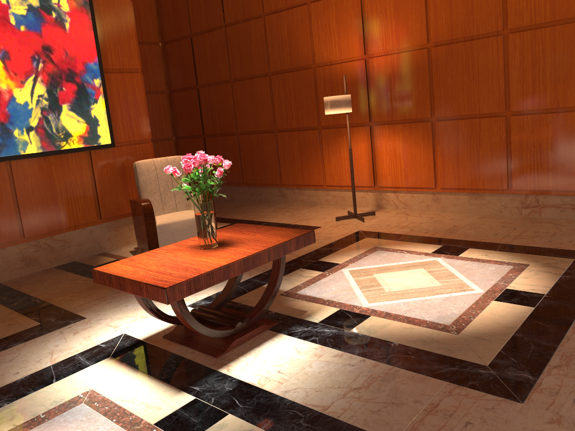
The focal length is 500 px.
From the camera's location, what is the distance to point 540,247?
13.5 feet

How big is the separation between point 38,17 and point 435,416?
4.83 metres

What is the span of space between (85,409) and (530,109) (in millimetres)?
4581

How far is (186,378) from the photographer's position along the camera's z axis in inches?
102

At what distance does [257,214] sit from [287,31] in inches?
98.1

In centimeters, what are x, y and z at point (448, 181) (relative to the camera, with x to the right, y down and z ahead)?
(181, -16, 557)

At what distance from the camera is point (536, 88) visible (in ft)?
15.8

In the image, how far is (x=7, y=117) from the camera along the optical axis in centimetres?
460

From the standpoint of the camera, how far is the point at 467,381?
7.53 feet

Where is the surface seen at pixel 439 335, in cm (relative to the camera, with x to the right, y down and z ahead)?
(85, 78, 277)

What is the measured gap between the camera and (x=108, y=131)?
5357mm

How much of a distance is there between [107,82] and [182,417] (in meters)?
4.14

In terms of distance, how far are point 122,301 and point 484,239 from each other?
316cm

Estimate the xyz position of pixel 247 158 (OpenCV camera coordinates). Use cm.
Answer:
(-62, -57, 763)

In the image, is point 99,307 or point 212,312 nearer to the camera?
point 212,312

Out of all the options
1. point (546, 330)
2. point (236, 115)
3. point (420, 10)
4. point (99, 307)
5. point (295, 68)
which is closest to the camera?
point (546, 330)

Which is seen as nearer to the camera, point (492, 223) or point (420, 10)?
point (492, 223)

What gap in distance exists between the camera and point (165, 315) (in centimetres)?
298

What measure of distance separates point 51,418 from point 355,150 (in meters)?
4.72

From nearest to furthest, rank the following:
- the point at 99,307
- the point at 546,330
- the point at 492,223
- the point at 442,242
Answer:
the point at 546,330 < the point at 99,307 < the point at 442,242 < the point at 492,223

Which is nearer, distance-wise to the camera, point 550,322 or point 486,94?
point 550,322

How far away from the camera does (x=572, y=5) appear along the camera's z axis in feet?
14.7

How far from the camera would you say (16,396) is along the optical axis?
258cm
